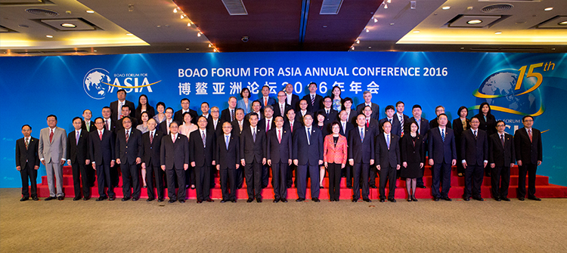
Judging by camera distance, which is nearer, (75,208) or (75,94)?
(75,208)

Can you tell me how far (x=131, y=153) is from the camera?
18.3 ft

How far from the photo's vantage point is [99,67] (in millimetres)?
7488

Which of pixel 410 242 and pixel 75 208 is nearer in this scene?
pixel 410 242

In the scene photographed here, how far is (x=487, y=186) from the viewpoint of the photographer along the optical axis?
5.68 metres

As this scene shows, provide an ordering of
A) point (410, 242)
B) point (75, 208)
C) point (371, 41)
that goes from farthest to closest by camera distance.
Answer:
point (371, 41), point (75, 208), point (410, 242)

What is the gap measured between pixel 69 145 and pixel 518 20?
9.08 m

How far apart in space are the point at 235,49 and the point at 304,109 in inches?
109

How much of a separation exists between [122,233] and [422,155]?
474 cm

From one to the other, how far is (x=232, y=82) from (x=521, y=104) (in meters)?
6.74

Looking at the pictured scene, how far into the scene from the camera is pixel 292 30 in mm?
6426

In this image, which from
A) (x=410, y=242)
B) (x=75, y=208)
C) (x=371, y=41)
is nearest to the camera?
(x=410, y=242)

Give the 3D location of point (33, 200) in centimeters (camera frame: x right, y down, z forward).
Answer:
(-462, 137, 581)

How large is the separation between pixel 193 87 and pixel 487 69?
22.6 ft

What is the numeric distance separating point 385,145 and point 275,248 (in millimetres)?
2818

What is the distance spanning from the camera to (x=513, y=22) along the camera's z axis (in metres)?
6.43

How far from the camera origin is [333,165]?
17.5 feet

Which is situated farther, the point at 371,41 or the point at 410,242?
the point at 371,41

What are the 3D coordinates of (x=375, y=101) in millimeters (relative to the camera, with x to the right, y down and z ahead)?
(2134, -580, 7305)

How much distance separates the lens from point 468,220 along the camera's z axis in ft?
14.2

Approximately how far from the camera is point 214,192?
18.5 ft

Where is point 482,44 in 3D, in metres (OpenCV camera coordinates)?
(4.72, -1.94, 7.46)

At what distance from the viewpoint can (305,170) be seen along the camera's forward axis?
5.38 metres
